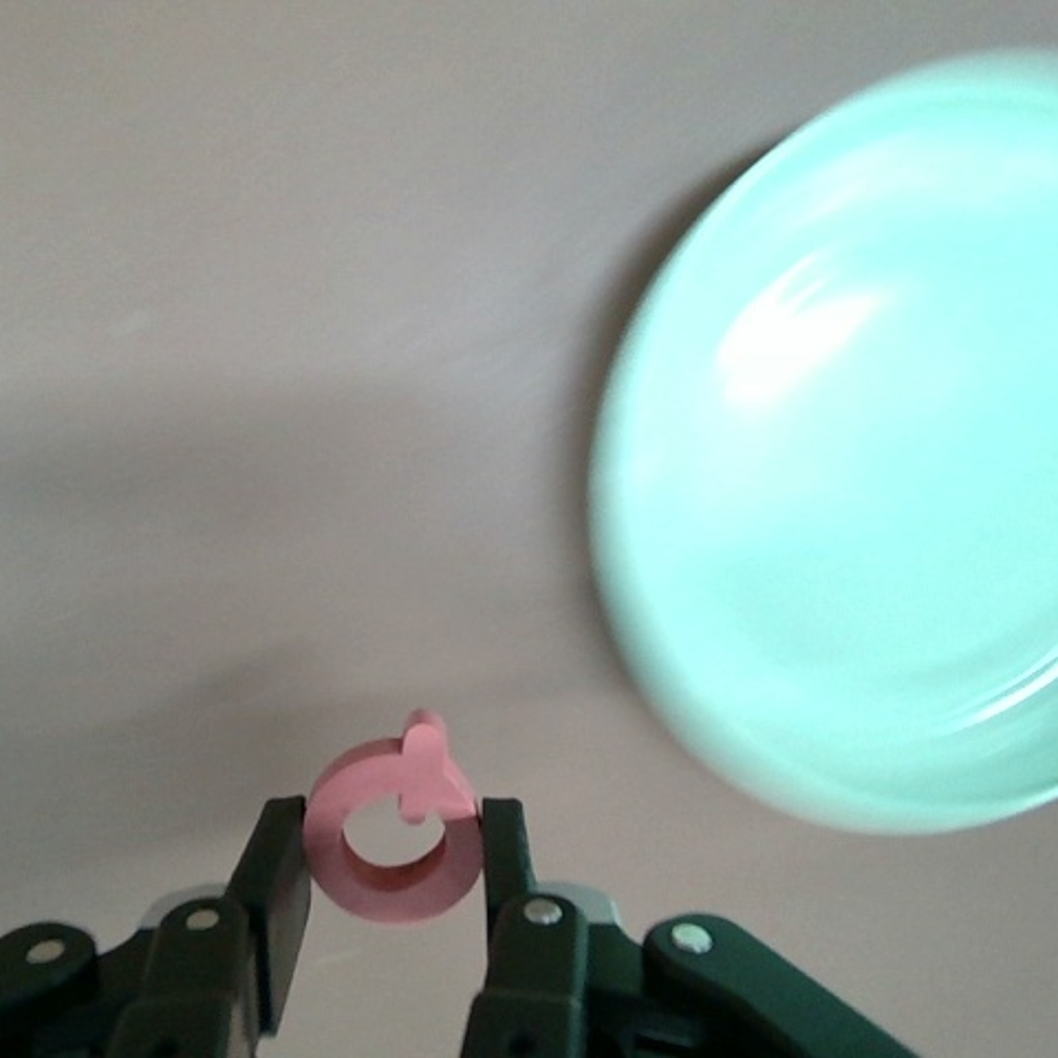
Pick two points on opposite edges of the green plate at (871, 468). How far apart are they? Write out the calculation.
Actual span ≈ 19.5 cm
Edge pixels: (869, 91), (869, 827)
Span in the image = 827 - 91 = 736 px
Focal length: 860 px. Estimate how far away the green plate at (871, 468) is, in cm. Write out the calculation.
Depth = focal length × actual span / span in the image = 860 × 19.5 / 736 = 22.8 cm
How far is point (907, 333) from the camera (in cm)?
23.4
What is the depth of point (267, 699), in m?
0.238
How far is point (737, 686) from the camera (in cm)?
23.8
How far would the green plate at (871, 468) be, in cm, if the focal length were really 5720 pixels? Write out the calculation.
Depth = focal length × actual span / span in the image = 5720 × 19.5 / 736 = 151.5 cm
